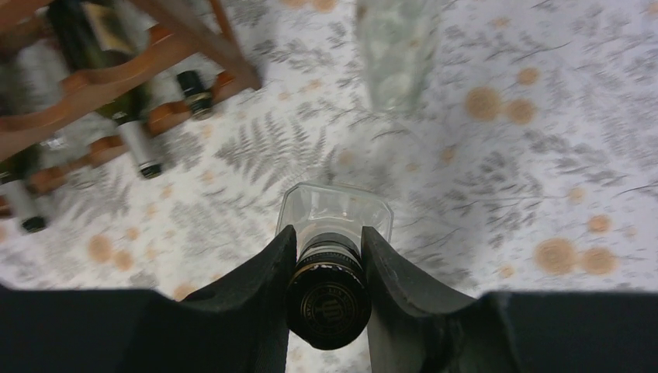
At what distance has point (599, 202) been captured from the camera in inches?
13.75

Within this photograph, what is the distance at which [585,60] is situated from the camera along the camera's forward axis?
35.2cm

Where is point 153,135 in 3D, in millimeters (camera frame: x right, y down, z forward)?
(-231, -71, 431)

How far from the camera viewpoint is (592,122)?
0.351 metres

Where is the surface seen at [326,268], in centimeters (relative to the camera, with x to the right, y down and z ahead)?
(-0.2, 2.5, 10.9)

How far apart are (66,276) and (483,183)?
1.867ft

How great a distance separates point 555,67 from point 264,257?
39.4cm

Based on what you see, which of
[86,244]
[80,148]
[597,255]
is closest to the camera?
[597,255]

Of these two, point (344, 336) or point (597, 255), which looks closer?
point (344, 336)

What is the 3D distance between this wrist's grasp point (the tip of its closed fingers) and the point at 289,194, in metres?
0.252

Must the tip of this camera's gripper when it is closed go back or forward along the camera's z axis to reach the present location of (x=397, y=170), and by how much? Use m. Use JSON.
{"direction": "forward", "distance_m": 0.238}

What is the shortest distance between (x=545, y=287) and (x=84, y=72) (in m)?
0.496

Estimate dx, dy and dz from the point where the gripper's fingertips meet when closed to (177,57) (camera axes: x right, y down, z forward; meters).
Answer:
(-0.138, -0.137, 0.149)

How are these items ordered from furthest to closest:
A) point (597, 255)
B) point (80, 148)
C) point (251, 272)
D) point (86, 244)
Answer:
point (86, 244) → point (80, 148) → point (597, 255) → point (251, 272)

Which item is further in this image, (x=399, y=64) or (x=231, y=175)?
(x=231, y=175)

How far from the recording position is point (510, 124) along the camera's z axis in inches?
14.38

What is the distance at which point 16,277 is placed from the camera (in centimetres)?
48.6

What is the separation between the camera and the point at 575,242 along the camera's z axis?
1.160 ft

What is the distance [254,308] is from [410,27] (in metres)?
0.382

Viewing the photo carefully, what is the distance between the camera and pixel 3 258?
0.490m

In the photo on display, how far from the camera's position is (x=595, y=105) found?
35.0 cm

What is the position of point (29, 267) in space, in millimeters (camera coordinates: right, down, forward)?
(-440, 112, 482)

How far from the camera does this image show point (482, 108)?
1.216ft

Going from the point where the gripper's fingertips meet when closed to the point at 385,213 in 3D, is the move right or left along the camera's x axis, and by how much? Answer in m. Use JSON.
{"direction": "right", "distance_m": 0.061}

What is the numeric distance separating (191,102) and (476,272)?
1.230ft

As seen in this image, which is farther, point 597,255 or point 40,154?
point 40,154

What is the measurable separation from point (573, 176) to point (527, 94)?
100mm
